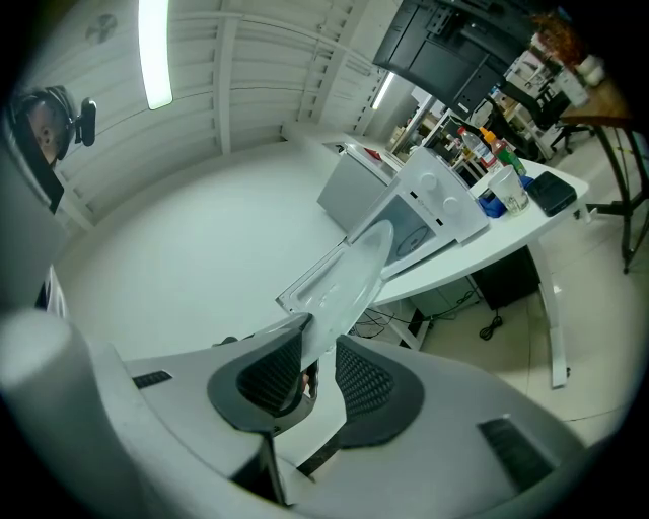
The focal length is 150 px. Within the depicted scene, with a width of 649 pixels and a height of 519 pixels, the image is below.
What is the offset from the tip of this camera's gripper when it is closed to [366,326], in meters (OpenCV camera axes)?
(0.315, 0.434, 0.897)

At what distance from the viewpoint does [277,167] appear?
5.402 feet

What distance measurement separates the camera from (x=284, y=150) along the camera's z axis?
6.188 feet

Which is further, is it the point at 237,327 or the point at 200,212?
the point at 200,212

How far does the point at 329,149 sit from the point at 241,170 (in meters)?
1.106

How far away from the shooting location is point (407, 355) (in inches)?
2.67

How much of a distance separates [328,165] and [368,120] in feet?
8.273

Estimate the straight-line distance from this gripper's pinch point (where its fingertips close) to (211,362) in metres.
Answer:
0.069

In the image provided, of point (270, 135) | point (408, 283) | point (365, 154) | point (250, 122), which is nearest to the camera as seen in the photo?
point (408, 283)

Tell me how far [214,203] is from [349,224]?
48.24 inches

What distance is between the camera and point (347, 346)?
0.086 meters

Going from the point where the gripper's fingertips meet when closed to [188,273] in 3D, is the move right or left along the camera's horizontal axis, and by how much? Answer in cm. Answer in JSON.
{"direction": "left", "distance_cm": 92.0}

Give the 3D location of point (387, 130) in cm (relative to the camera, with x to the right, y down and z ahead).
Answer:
(161.1, -314.8, 298.9)

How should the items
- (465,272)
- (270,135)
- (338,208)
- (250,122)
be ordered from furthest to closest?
(270,135) > (250,122) > (338,208) > (465,272)

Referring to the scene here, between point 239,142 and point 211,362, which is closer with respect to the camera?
point 211,362

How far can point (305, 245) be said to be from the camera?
1.251 meters

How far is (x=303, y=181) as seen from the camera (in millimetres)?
1639

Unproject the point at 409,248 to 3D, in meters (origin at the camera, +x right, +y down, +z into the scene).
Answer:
(0.362, -0.037, 0.594)

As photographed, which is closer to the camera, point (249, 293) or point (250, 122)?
point (249, 293)

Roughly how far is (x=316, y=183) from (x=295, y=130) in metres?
1.064

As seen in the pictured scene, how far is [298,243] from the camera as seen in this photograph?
1.239 metres

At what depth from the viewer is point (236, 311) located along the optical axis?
0.867 m

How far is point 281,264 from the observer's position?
3.653 feet

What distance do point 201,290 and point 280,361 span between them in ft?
3.598

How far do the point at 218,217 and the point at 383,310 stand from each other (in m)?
1.511

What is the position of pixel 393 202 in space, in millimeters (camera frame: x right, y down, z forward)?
(241, -187, 476)

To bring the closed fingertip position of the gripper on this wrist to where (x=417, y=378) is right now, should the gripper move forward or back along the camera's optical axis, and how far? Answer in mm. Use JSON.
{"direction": "back", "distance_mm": 58}
